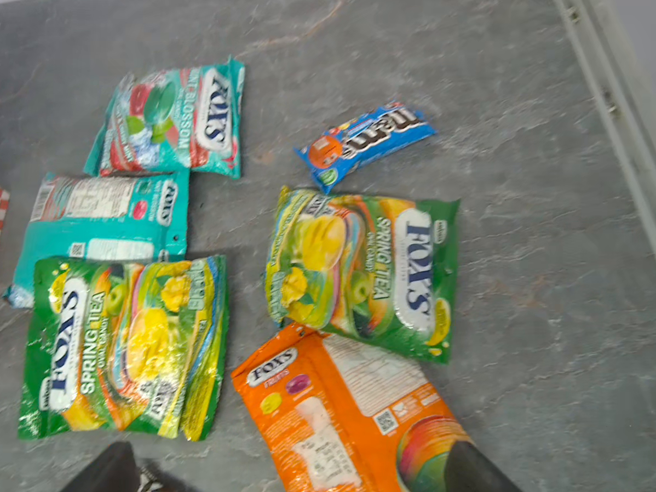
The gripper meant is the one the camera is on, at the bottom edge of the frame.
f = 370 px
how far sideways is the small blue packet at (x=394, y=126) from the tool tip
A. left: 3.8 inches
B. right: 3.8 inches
B.
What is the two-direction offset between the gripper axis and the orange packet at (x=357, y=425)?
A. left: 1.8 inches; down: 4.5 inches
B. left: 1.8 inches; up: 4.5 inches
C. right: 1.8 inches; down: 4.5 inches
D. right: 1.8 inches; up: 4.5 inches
C.
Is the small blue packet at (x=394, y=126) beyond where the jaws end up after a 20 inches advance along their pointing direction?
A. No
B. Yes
A.
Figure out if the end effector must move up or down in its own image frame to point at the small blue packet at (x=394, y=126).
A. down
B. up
B.
